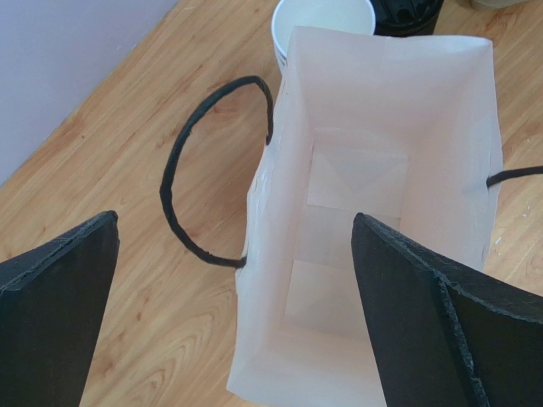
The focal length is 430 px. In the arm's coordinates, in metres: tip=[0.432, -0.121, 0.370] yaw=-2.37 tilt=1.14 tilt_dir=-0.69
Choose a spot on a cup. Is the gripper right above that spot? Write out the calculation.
Cup: pixel (326, 4)
Spot straight below the gripper: (309, 267)
Gap right in the picture ≈ 0.034 m
Gap up in the picture ≈ 0.222 m
Picture right, in the arm's axes = (cos(yaw), sin(yaw)) = (cos(-2.37), sin(-2.37)) = (-0.717, -0.697)
Picture up, in the arm's axes = (-sin(yaw), cos(yaw)) = (0.697, -0.717)
Move = gap right × picture right + gap up × picture up = 0.034 × (-0.717, -0.697) + 0.222 × (0.697, -0.717) = (0.130, -0.183) m
New position = tip + move = (0.432, -0.121) + (0.130, -0.183) = (0.562, -0.304) m
Distance to move = √(0.130² + (-0.183)²) = 0.224 m
Lined up (within 0.02 m)? 0.224 ≥ 0.02, so no
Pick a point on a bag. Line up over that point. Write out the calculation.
Bag: pixel (381, 149)
Spot straight below the gripper: (309, 267)
Gap right in the picture ≈ 0.087 m
Gap up in the picture ≈ 0.131 m
Picture right, in the arm's axes = (cos(yaw), sin(yaw)) = (cos(-2.37), sin(-2.37)) = (-0.717, -0.697)
Picture up, in the arm's axes = (-sin(yaw), cos(yaw)) = (0.697, -0.717)
Move = gap right × picture right + gap up × picture up = 0.087 × (-0.717, -0.697) + 0.131 × (0.697, -0.717) = (0.029, -0.155) m
New position = tip + move = (0.432, -0.121) + (0.029, -0.155) = (0.461, -0.276) m
Distance to move = √(0.029² + (-0.155)²) = 0.158 m
Lined up to begin with (within 0.02 m)? 0.158 ≥ 0.02, so no
